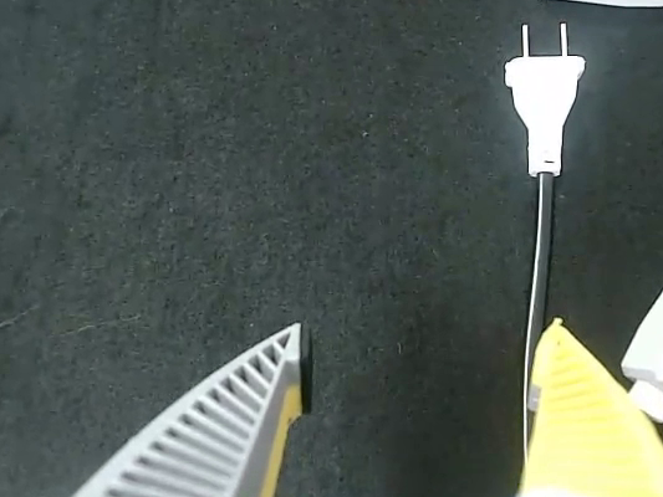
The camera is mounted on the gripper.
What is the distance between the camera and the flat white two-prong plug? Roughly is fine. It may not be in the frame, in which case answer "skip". 19 cm
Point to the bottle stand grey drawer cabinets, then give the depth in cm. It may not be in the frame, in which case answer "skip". skip
